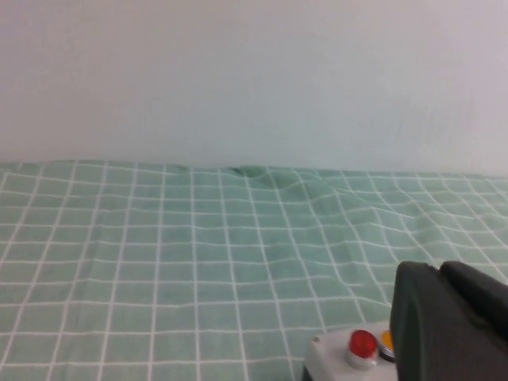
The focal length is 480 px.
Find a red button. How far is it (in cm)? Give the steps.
Position in the image: (362, 341)
Edges: (349, 341), (376, 347)
Span in the image = sqrt((376 - 349)^2 + (347 - 341)^2) = 28 px
True span ≈ 2.4 cm
Depth = focal length * true span / span in the image = 480 * 2.4 / 28 = 41.1 cm
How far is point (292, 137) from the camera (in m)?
0.857
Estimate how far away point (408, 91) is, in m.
0.834
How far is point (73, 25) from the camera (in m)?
0.715
